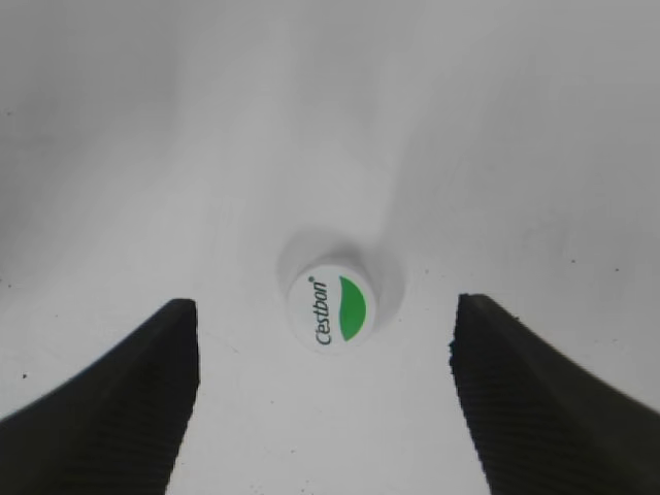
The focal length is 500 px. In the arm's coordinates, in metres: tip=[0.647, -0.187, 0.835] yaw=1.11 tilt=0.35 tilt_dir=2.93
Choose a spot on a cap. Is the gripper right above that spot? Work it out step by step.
Cap: at (333, 305)
Where the gripper would land: (336, 297)
Offset right in the image ≈ -0.001 m
Offset up in the image ≈ -0.004 m
Image right, in the arm's axes = (cos(yaw), sin(yaw)) = (cos(1.11), sin(1.11)) = (0.445, 0.896)
Image up, in the arm's axes = (-sin(yaw), cos(yaw)) = (-0.896, 0.445)
Move = offset right * image right + offset up * image up = -0.001 * (0.445, 0.896) + (-0.004) * (-0.896, 0.445) = (0.003, -0.003) m
New position = tip + move = (0.647, -0.187) + (0.003, -0.003) = (0.650, -0.190) m
Length of the move = sqrt(0.003^2 + (-0.003)^2) = 0.004 m
Lined up (within 0.02 m)? 0.004 < 0.02, so yes
